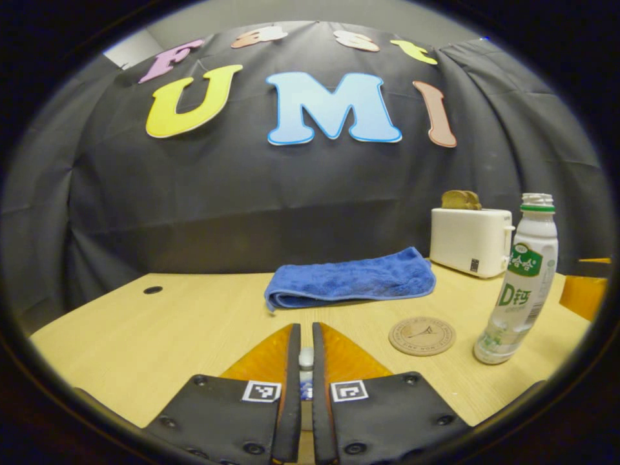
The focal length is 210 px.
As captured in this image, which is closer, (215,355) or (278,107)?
(215,355)

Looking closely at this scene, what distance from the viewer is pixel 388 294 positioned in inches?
13.67

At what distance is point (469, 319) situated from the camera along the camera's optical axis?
212 millimetres

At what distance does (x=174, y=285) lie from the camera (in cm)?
47.4

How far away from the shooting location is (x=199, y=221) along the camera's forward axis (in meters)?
0.533

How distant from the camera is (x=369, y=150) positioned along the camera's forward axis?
525mm

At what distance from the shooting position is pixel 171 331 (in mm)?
248

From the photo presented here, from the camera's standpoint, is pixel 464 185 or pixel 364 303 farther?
pixel 464 185

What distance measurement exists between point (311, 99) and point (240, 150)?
27.0cm

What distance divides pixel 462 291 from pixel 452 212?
0.707 feet

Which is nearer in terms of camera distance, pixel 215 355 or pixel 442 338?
pixel 442 338

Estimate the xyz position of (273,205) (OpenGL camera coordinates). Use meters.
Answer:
(-0.096, 0.083, -0.544)

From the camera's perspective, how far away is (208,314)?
32.9cm

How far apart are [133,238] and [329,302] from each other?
65.9 cm

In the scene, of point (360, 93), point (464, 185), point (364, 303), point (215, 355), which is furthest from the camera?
point (464, 185)

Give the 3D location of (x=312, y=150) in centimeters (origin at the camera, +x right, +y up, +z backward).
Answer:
(0.8, 25.2, -52.5)

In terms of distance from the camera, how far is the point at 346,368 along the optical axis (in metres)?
0.079

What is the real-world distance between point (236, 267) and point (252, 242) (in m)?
0.097

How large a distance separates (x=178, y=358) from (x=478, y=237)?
582 mm

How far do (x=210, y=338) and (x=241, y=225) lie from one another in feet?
1.186

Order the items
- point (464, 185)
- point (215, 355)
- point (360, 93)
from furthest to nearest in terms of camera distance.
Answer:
point (464, 185)
point (360, 93)
point (215, 355)

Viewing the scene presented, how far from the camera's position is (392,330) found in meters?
0.232

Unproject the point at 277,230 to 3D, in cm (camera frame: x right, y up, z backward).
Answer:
(-8.7, 0.5, -55.5)
